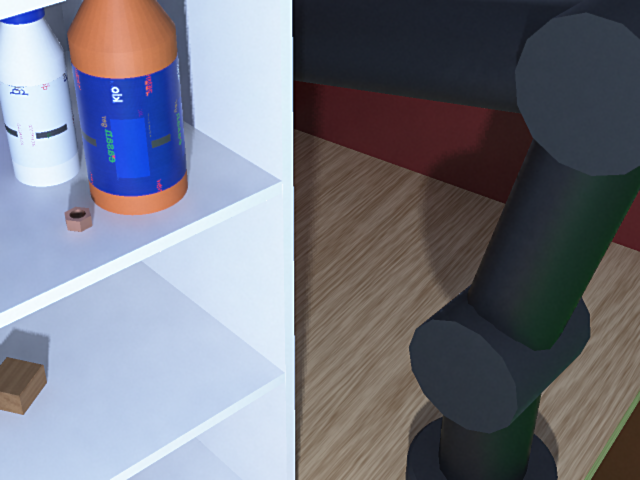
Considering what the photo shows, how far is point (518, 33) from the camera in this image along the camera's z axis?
0.683 meters

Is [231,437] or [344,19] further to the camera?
[231,437]

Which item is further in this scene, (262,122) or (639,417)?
(639,417)

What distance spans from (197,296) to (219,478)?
0.197m

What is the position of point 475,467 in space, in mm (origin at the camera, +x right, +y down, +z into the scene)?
(138, 203, 900)

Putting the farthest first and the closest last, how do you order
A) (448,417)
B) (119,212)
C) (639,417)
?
(639,417) → (448,417) → (119,212)

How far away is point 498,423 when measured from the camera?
2.698 ft

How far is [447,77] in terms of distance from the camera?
0.732 meters

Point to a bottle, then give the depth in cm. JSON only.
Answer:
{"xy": [36, 101], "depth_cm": 66.6}

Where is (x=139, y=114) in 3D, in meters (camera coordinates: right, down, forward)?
(-0.113, -0.079, 0.634)

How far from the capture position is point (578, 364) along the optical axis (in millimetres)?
1115

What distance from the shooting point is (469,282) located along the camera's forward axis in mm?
1233

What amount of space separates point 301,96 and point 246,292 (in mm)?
729

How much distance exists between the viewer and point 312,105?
1.493 meters

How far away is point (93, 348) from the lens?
841 millimetres

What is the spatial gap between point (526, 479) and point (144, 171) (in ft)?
1.612

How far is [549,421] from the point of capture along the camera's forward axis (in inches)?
41.11

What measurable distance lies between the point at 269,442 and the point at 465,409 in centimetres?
17.6
